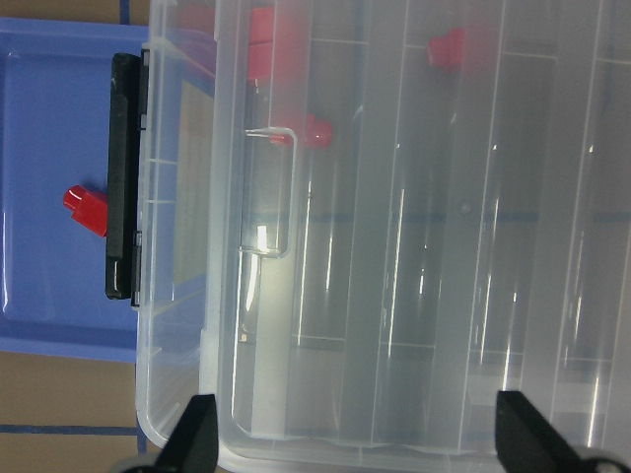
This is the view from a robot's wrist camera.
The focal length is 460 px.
Q1. I need to know: is pixel <15, 432> over 20 centimeters from the camera?
A1. yes

Q2. So how far away from us is pixel <93, 234> in this picture?
A2. about 46 centimeters

Q3. Guess how far pixel <6, 222> is from the lens.
A3. about 46 centimeters

Q4. Along the viewing direction, how far away is pixel <27, 456>?
A4. about 49 centimeters

Q5. Check whether the distance from the camera to pixel <87, 88> exceeds 70 centimeters.
A5. no

Q6. Could you work out the distance between pixel <87, 88> and pixel <93, 234>?
A6. about 14 centimeters

